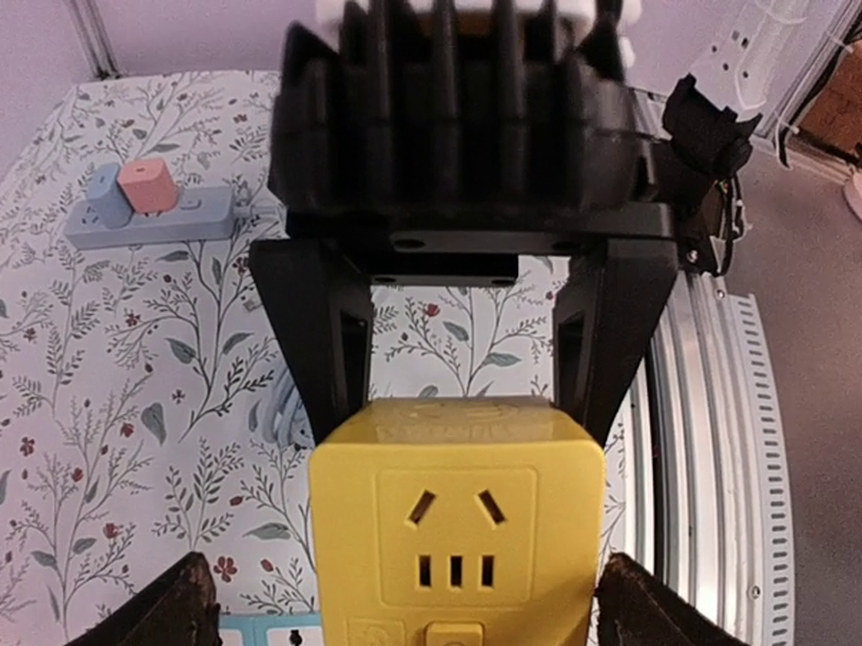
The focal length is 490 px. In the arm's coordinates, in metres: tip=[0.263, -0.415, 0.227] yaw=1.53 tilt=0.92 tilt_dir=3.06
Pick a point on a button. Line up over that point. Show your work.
Button: pixel (453, 643)
Where the gripper would land: (406, 589)
Gap right in the image ≈ 0.010 m
Gap up in the image ≈ -0.012 m
Image right, in the arm's axes = (cos(yaw), sin(yaw)) = (cos(1.53), sin(1.53)) = (0.041, 0.999)
Image up, in the arm's axes = (-sin(yaw), cos(yaw)) = (-0.999, 0.041)
Move = gap right · image right + gap up · image up = 0.010 · (0.041, 0.999) + (-0.012) · (-0.999, 0.041) = (0.012, 0.009) m
Target = tip + move = (0.263, -0.415) + (0.012, 0.009) = (0.275, -0.406) m
Length of the move = √(0.012² + 0.009²) = 0.015 m
Lined up already (within 0.02 m)? 0.015 < 0.02, so yes
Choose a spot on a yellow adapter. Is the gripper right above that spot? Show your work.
Yellow adapter: pixel (458, 507)
Where the gripper would land: (406, 589)
Gap right in the image ≈ 0.009 m
Gap up in the image ≈ 0.016 m
Image right, in the arm's axes = (cos(yaw), sin(yaw)) = (cos(1.53), sin(1.53)) = (0.041, 0.999)
Image up, in the arm's axes = (-sin(yaw), cos(yaw)) = (-0.999, 0.041)
Move = gap right · image right + gap up · image up = 0.009 · (0.041, 0.999) + 0.016 · (-0.999, 0.041) = (-0.016, 0.010) m
Target = tip + move = (0.263, -0.415) + (-0.016, 0.010) = (0.247, -0.405) m
Length of the move = √((-0.016)² + 0.010²) = 0.019 m
Lined up (within 0.02 m)? 0.019 < 0.02, so yes
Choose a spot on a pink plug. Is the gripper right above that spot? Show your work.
Pink plug: pixel (146, 182)
Where the gripper would land: (406, 589)
Gap right in the image ≈ -0.209 m
Gap up in the image ≈ 0.282 m
Image right, in the arm's axes = (cos(yaw), sin(yaw)) = (cos(1.53), sin(1.53)) = (0.041, 0.999)
Image up, in the arm's axes = (-sin(yaw), cos(yaw)) = (-0.999, 0.041)
Move = gap right · image right + gap up · image up = -0.209 · (0.041, 0.999) + 0.282 · (-0.999, 0.041) = (-0.290, -0.197) m
Target = tip + move = (0.263, -0.415) + (-0.290, -0.197) = (-0.027, -0.612) m
Length of the move = √((-0.290)² + (-0.197)²) = 0.351 m
Lined up (within 0.02 m)? 0.351 ≥ 0.02, so no
